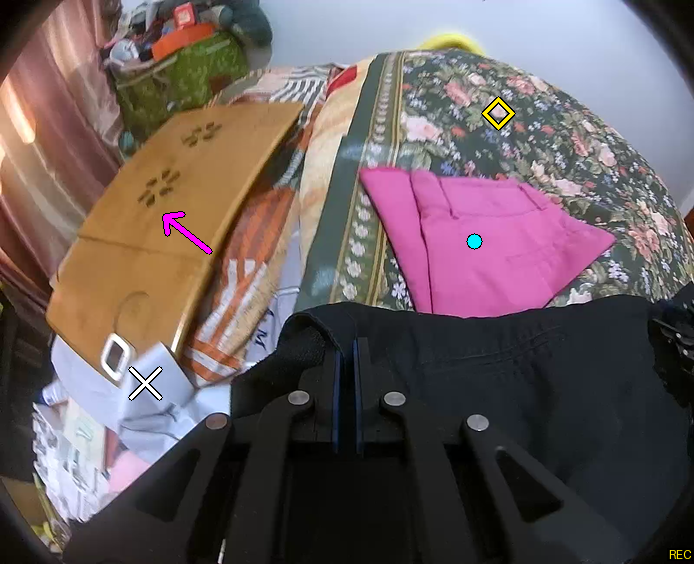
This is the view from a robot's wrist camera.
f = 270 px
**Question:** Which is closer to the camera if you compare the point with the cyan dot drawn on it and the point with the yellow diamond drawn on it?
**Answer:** point with the cyan dot drawn on it

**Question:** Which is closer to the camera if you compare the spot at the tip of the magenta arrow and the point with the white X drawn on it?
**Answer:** point with the white X drawn on it

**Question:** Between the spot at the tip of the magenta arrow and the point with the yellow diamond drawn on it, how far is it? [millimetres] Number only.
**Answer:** 513

